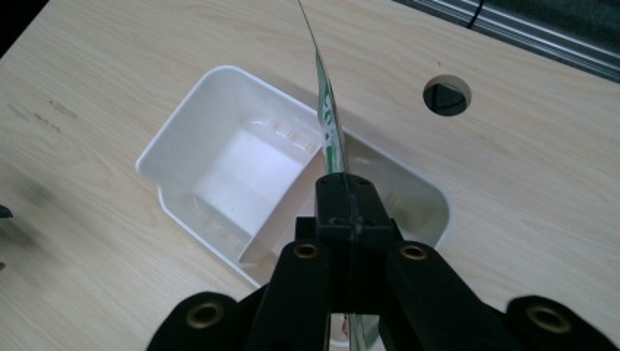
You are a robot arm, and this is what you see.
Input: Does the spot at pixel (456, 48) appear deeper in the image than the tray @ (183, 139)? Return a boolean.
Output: true
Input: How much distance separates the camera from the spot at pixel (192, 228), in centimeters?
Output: 29.4 cm
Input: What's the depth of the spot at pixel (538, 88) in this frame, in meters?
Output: 0.325 m
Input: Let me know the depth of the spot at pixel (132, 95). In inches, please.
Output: 15.6 in
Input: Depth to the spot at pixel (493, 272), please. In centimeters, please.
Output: 28.9 cm
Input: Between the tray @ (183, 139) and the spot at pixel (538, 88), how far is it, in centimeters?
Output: 35.9 cm
